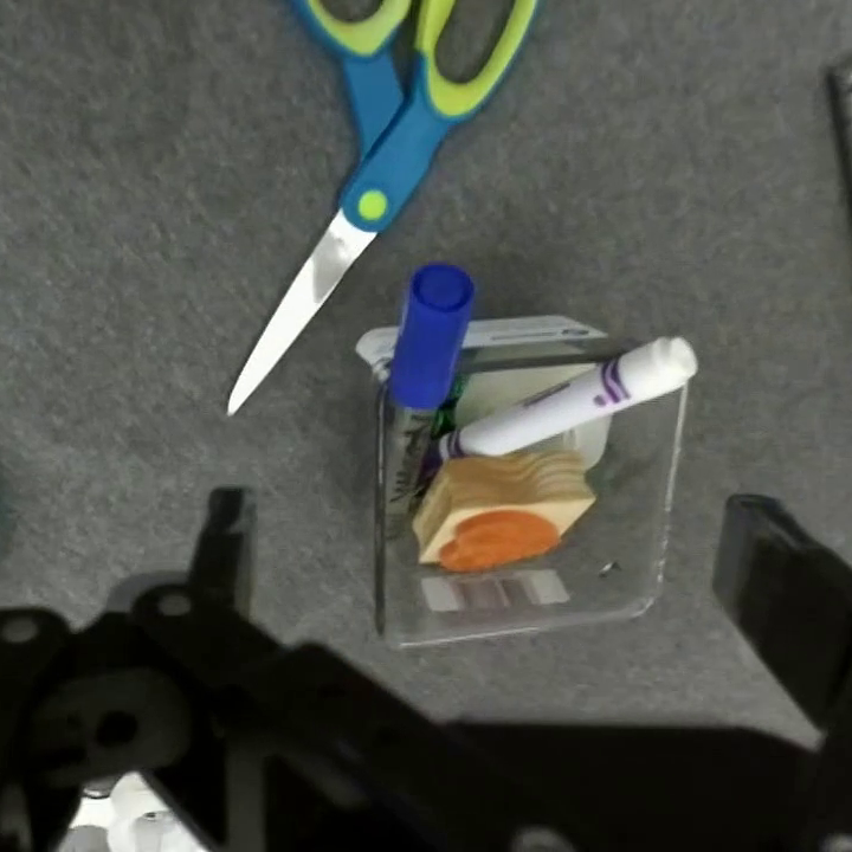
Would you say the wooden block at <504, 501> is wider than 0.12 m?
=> nope
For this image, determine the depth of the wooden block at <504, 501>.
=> 28.6 cm
